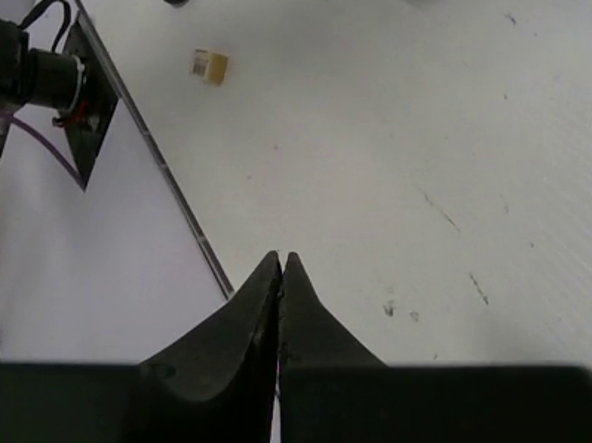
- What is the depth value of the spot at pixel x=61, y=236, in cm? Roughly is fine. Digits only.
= 71
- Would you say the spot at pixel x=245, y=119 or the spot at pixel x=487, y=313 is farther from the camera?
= spot at pixel x=245, y=119
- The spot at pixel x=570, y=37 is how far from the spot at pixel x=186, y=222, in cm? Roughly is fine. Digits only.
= 32
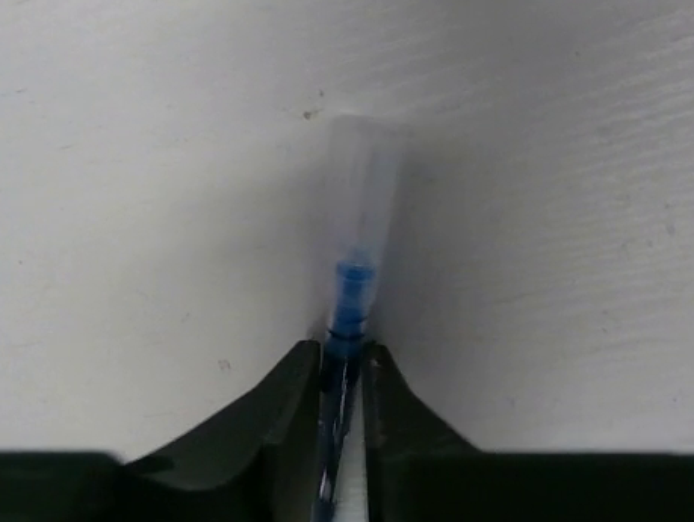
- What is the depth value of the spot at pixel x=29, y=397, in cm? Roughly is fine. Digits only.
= 19
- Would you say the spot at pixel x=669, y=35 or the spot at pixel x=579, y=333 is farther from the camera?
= spot at pixel x=579, y=333
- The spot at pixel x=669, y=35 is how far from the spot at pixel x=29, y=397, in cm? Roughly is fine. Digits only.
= 19
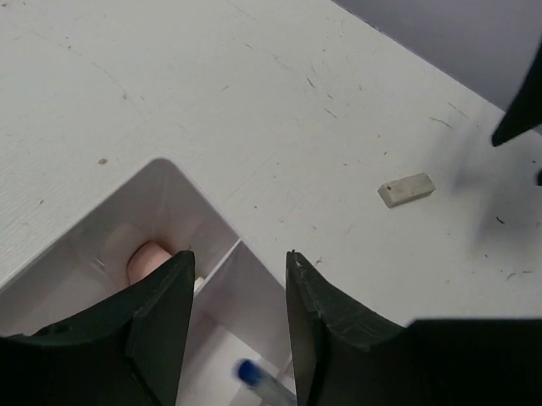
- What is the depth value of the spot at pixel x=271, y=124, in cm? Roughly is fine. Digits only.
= 37
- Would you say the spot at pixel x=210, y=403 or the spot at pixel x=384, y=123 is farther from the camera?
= spot at pixel x=384, y=123
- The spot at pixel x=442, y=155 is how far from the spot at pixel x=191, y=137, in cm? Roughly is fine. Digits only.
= 27
